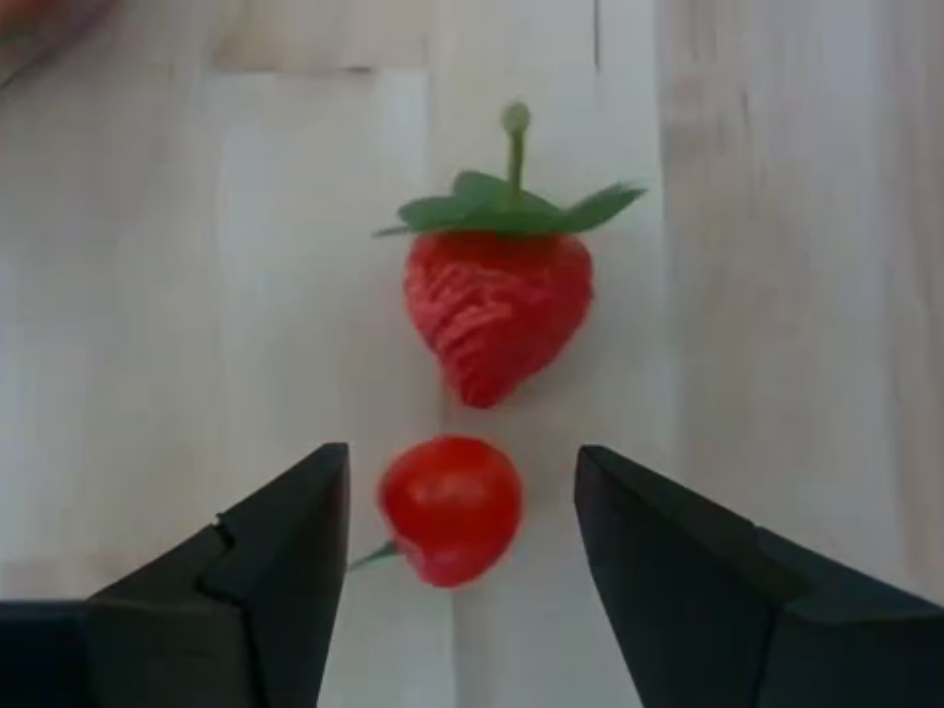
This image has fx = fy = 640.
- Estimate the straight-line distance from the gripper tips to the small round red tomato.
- 7 mm
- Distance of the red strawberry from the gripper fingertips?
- 31 mm
